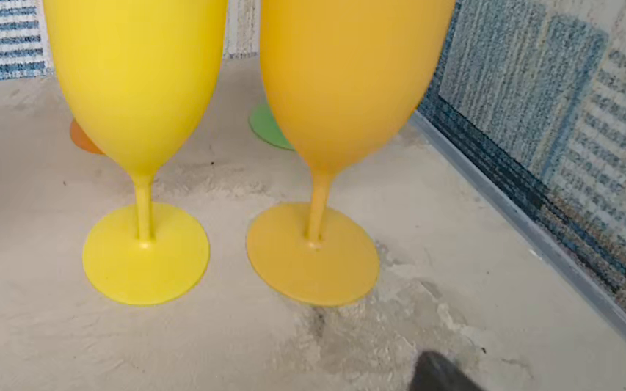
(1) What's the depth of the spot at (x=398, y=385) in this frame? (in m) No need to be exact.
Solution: 0.26m.
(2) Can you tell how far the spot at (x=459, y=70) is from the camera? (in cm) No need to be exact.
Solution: 48cm.
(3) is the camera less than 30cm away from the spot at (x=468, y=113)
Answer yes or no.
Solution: No.
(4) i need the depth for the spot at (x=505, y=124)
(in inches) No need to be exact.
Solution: 18in.
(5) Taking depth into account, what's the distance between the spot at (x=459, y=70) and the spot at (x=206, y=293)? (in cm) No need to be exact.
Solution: 31cm.
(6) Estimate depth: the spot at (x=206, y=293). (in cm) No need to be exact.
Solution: 28cm.
